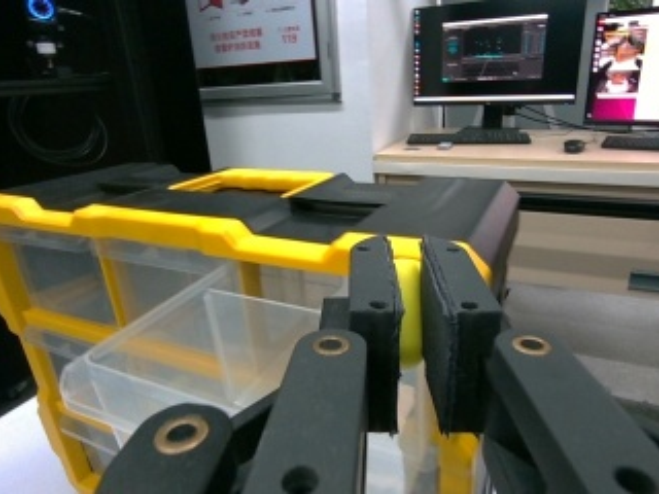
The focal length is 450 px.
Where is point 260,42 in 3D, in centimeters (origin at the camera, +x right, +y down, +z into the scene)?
(-22.6, -68.1, 150.2)

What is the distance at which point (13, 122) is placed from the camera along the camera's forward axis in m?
1.313

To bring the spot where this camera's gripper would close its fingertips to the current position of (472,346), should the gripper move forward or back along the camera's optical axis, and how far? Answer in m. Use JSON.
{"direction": "back", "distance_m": 0.036}

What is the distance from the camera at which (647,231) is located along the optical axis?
3.984 feet

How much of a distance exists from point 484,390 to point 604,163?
1.378 meters

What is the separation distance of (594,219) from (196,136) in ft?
4.373

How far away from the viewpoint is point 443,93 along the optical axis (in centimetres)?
167.9

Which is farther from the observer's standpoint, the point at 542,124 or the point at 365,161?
the point at 542,124

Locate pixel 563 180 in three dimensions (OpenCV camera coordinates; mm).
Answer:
(663, -190, 1215)

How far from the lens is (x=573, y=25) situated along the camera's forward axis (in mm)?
1403

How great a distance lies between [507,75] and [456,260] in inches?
66.89

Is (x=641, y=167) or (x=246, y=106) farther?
(x=246, y=106)

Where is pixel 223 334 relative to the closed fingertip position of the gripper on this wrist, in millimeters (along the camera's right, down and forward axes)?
(-73, 37, 126)

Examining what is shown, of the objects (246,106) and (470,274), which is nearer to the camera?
(470,274)

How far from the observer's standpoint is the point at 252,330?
227mm

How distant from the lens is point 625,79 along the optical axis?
1.381 m

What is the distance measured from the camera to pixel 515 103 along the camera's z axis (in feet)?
5.184

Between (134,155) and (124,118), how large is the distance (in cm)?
12.0

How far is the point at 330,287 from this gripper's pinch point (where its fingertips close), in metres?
0.117

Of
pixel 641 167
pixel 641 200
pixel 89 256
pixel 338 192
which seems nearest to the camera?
pixel 338 192

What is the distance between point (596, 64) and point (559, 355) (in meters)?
1.714

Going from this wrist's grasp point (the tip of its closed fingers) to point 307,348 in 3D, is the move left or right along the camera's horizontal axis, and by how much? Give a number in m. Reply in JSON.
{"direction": "left", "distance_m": 0.021}

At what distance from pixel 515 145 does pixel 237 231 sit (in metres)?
1.450

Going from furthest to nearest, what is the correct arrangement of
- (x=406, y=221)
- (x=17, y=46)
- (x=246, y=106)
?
(x=246, y=106), (x=17, y=46), (x=406, y=221)

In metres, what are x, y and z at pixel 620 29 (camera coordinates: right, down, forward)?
(0.926, -0.692, 1.342)

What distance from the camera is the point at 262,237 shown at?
0.245 m

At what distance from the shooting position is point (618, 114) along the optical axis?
4.672ft
